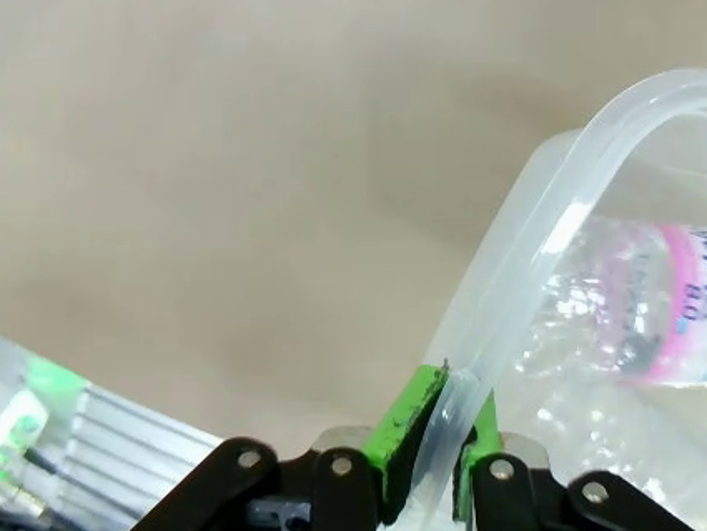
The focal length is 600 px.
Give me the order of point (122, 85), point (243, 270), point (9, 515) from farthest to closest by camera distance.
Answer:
point (9, 515)
point (243, 270)
point (122, 85)

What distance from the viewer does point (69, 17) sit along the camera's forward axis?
29.4 cm

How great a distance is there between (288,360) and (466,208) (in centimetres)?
14.0

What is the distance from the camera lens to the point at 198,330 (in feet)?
1.165

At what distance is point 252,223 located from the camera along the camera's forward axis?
0.336 m

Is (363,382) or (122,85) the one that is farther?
(363,382)

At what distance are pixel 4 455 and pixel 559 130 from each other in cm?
51.5

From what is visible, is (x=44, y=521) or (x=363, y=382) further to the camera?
(x=44, y=521)

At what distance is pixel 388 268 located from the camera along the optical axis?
347 mm

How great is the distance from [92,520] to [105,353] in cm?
32.4

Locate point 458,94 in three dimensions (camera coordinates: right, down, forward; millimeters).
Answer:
(56, -94, 318)

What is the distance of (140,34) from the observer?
0.300 m

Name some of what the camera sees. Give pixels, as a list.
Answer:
- pink-label bottle [674, 312]

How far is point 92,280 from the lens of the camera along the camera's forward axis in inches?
13.47

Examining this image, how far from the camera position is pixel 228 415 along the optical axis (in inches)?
14.74

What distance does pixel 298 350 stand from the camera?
36.2cm

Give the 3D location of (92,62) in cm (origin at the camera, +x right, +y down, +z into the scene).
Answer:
(-14.7, -11.1, 30.3)

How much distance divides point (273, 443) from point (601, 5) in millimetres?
338
